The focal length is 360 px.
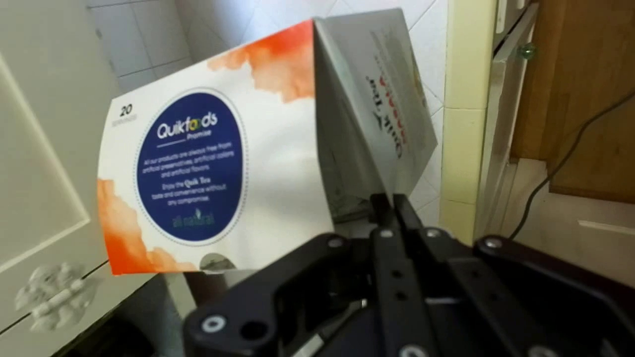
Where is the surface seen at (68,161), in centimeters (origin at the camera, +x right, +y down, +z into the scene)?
(-21.0, -1.5, 30.4)

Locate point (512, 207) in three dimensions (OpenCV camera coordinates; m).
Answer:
(0.641, 0.092, 1.218)

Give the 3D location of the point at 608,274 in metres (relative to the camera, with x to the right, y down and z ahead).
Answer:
(0.799, 0.264, 1.012)

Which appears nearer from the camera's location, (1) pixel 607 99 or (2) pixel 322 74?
(2) pixel 322 74

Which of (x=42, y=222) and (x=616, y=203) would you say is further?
(x=616, y=203)

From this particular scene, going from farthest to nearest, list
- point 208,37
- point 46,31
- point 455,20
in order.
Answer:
point 208,37 → point 455,20 → point 46,31

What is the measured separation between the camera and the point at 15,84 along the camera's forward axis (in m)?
0.272

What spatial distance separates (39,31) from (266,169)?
0.269 m

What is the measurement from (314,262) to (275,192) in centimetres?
3.9

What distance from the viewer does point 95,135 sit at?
32.2cm

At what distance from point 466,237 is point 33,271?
567 millimetres

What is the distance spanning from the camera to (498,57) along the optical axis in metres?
0.511

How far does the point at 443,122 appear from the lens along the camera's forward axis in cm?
52.9

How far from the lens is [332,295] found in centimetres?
12.3

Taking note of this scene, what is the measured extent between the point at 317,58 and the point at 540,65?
4.397 feet

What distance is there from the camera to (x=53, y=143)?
29.5cm

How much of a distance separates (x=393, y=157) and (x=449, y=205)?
46.5 centimetres

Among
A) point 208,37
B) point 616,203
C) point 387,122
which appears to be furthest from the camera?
point 616,203

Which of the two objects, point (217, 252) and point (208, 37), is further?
point (208, 37)

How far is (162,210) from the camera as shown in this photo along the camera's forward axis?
16.8 cm

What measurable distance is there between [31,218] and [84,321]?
102 mm

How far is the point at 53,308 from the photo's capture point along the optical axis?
298 mm

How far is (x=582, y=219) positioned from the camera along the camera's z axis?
122.5 centimetres
